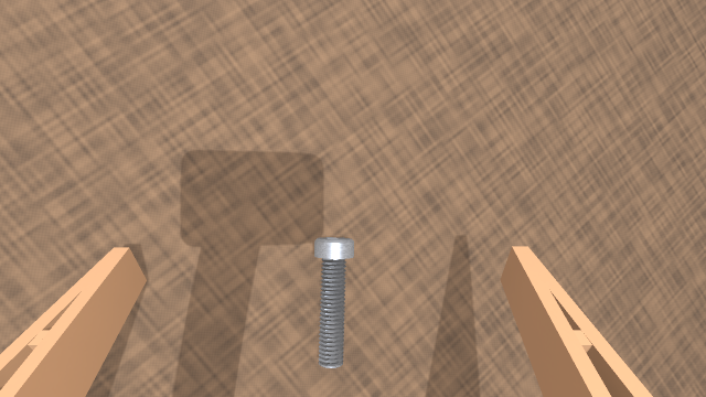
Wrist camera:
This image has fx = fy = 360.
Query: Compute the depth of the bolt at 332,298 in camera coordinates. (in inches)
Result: 4.3
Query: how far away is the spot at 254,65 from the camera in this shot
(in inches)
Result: 4.6
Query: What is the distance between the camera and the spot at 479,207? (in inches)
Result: 5.3
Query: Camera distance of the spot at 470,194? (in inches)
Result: 5.2
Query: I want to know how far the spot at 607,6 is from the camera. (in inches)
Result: 5.9
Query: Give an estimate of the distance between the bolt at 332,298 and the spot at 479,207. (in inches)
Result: 2.5
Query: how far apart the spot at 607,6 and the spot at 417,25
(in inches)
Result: 3.4
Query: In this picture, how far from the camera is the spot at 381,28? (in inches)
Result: 5.0
